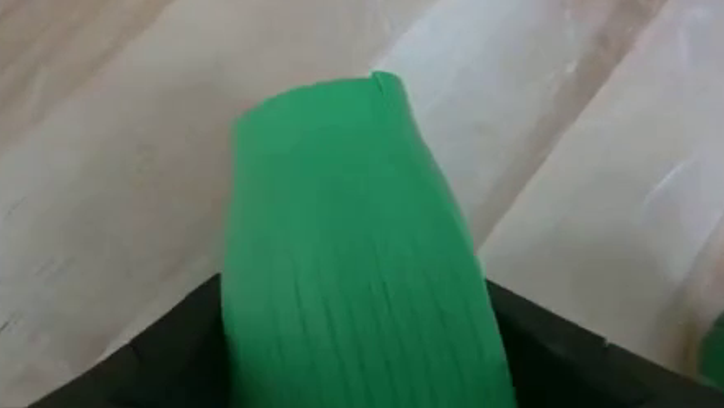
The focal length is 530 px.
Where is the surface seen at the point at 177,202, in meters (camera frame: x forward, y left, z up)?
(0.107, 0.038, 0.000)

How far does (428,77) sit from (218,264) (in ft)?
0.207

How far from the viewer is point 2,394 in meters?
0.093

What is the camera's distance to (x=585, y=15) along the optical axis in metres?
0.138

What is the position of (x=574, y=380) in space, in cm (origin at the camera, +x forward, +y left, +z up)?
(7.2, -2.8, -2.3)

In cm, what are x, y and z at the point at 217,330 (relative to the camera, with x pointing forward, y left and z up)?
(7.9, 2.2, -1.9)

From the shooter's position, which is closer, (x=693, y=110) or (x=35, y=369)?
(x=35, y=369)

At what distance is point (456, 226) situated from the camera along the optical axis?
0.084m

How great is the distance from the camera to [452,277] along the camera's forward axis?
0.256ft

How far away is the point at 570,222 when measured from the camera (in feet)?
0.415

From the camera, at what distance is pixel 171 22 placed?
0.113 meters

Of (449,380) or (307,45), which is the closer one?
(449,380)

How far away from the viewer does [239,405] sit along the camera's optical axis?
80 millimetres

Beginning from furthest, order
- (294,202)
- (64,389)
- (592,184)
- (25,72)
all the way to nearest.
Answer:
(592,184)
(25,72)
(294,202)
(64,389)

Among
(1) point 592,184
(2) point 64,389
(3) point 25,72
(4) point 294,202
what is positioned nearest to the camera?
(2) point 64,389

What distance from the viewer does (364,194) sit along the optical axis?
3.22 inches

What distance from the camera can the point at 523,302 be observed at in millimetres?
95

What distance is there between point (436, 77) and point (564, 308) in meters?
0.059

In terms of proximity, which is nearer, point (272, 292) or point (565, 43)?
point (272, 292)

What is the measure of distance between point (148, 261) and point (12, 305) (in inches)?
1.05

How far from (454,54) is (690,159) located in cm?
6.4

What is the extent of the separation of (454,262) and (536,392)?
0.074ft
